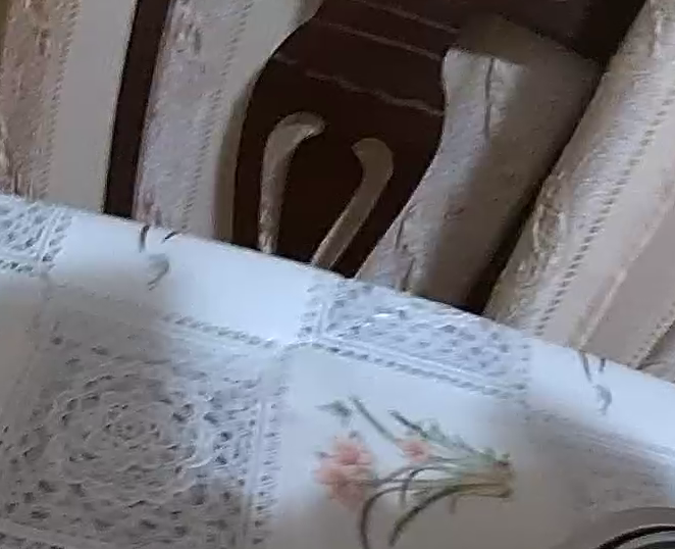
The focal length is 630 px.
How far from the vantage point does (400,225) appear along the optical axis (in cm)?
62.0

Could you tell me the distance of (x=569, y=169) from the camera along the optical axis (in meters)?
0.43

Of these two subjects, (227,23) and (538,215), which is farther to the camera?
(227,23)

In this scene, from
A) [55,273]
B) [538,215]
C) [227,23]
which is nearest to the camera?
[55,273]

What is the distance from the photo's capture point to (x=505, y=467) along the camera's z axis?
22.5cm

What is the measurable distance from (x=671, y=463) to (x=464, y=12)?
0.36 m

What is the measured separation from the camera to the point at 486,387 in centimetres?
25.2

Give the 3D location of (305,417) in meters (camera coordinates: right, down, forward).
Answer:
(-0.012, 0.049, 0.214)

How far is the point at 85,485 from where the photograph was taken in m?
0.17

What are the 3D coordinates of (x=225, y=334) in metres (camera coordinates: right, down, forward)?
(-0.042, 0.021, 0.232)

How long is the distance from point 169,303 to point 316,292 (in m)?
0.06

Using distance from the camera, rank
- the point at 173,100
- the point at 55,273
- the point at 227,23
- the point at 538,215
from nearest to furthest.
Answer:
the point at 55,273
the point at 538,215
the point at 227,23
the point at 173,100

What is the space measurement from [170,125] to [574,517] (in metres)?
0.50

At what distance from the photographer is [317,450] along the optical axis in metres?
0.20

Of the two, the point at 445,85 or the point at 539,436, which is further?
the point at 445,85

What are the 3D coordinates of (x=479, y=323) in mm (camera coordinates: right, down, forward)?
(61, 21, 266)

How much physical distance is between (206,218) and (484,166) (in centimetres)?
27.3

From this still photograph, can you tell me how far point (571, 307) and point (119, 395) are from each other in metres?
0.38

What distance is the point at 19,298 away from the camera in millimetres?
217

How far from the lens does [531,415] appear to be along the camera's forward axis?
0.822ft

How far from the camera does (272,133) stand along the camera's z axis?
517mm

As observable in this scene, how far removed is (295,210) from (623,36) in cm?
30.9

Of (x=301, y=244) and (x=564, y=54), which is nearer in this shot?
(x=564, y=54)
